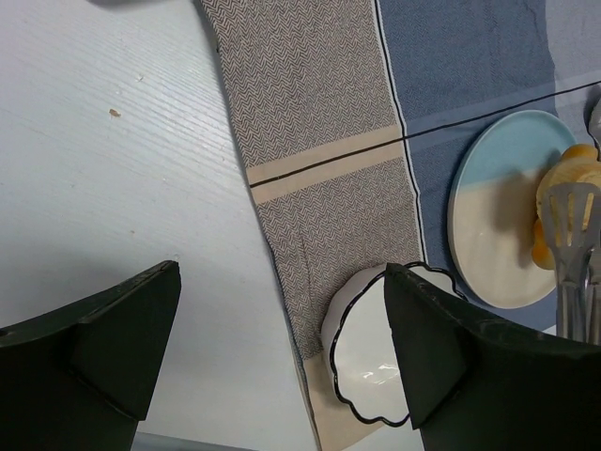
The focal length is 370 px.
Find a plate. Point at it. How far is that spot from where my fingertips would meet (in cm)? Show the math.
Where the fingertips would meet: pixel (280, 270), depth ≈ 14.9 cm
Plate: pixel (505, 163), depth ≈ 37.3 cm
Forward = object depth - fingertip depth = 37.3 - 14.9 = 22.4 cm
Right of the fingertips ≈ 22.2 cm
Down from the fingertips ≈ -8.3 cm
Distance = √(forward² + right² + down²) = √(22.4² + 22.2² + (-8.3)²) = 32.6 cm
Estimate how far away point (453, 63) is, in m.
0.34
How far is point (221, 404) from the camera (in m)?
0.29
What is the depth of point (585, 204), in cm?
31.4
